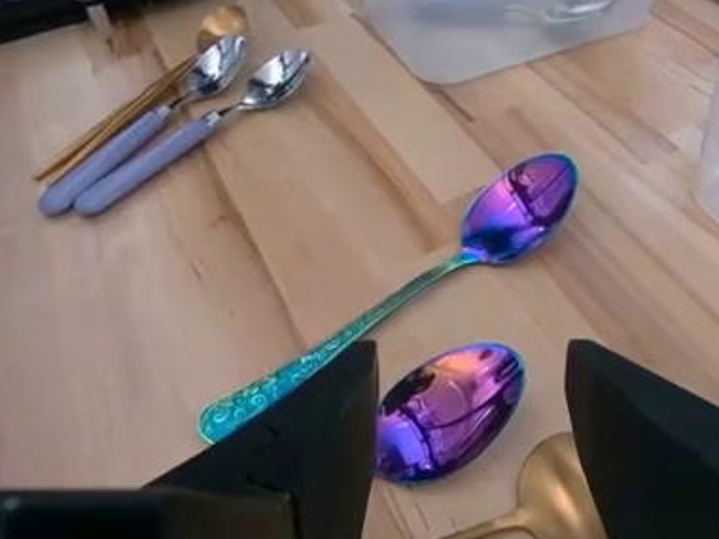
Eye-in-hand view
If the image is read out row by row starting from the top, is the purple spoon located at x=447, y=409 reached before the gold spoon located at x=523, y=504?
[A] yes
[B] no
A
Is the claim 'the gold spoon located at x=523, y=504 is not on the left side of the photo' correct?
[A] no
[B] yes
B
